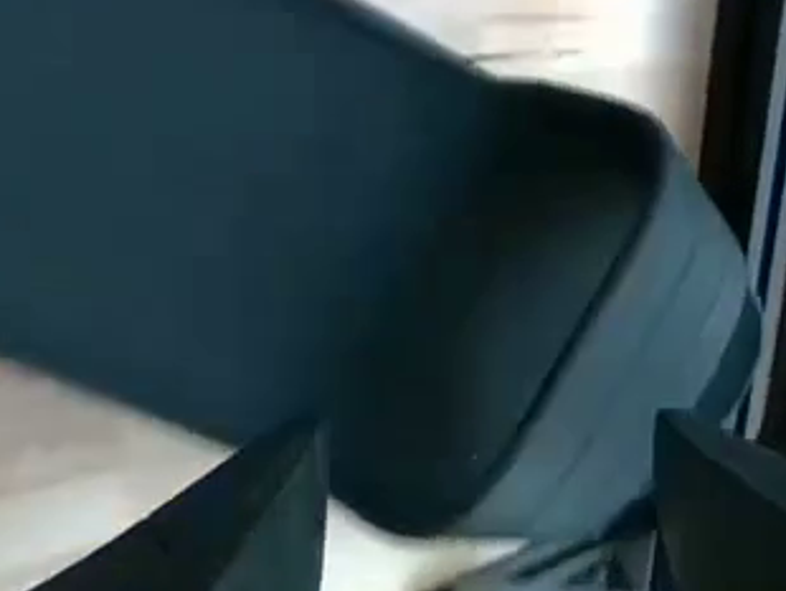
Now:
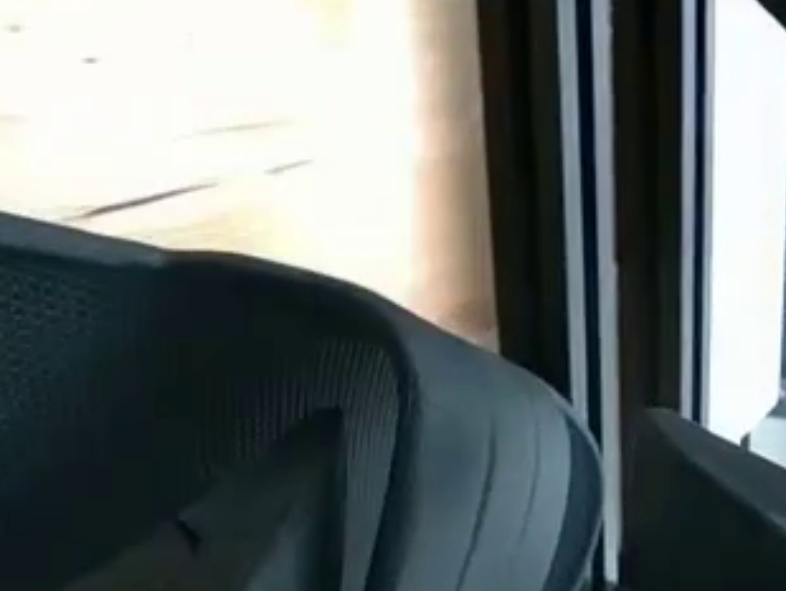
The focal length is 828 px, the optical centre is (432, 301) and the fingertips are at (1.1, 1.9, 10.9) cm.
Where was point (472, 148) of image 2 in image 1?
[700, 58]
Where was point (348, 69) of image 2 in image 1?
out of view
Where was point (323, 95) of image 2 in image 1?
[599, 0]
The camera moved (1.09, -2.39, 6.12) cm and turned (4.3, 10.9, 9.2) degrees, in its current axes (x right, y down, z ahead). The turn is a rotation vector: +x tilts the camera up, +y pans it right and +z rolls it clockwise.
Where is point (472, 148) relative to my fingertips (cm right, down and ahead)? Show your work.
In image 1: (700, 58)
Lens distortion: small
Without the rotation = (700, 58) rotated by (-4.3, -10.9, -9.2) degrees = (497, 107)
Shift in y = 107 − 148 = -41 px
Pixels from centre = 107 − 301 = -194 px
Depth = (focal length × move down − pixels from centre × move ahead) ÷ shift = (828 × (-2.39) − (-194) × 6.12) ÷ (-41) = (-1978.92 − (-1187.28)) ÷ (-41) = -791.64 ÷ (-41) = 19.3 cm
Right of the camera = (x − centre x) × depth ÷ focal length = (472 − 432) × 19.3 ÷ 828 = 0.9 cm
Down from the camera = (y − centre y) × depth ÷ focal length = (148 − 301) × 19.3 ÷ 828 = -3.6 cm
From the fingertips = (right, down, depth) − fingertips = (0.9, -3.6, 19.3) − (1.1, 1.9, 10.9) = (-0.2, -5.5, 8.4) cm
Between the fingers? no
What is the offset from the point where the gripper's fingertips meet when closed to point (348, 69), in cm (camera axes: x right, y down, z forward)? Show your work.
In image 1: out of view, so can't triangulate
Depth by eye ≈ 15.8 cm
Right of the camera = (x − centre x) × depth ÷ focal length = (348 − 432) × 15.8 ÷ 828 = -1.6 cm
Down from the camera = (y − centre y) × depth ÷ focal length = (69 − 301) × 15.8 ÷ 828 = -4.4 cm
From the fingertips = (right, down, depth) − fingertips = (-1.6, -4.4, 15.8) − (1.1, 1.9, 10.9) = (-2.7, -6.3, 4.9) cm
Between the fingers? no
